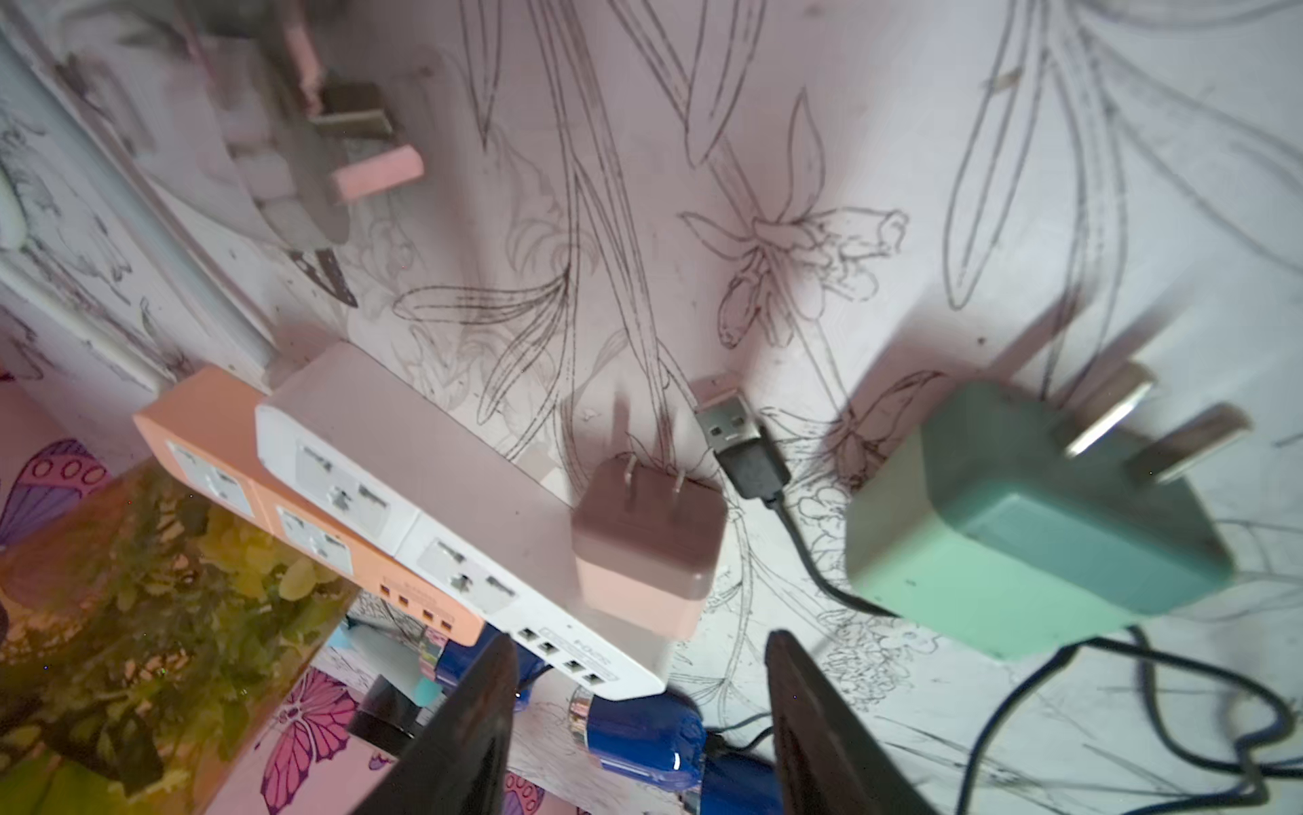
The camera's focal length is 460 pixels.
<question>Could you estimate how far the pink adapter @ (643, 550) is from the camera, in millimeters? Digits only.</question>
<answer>123</answer>
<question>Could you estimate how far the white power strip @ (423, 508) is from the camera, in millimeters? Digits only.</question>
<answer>143</answer>
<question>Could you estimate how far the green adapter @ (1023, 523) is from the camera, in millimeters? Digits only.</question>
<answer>75</answer>
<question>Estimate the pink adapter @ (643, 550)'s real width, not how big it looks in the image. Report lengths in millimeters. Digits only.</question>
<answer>41</answer>
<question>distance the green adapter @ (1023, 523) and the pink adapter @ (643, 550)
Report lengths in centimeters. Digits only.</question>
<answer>8.0</answer>
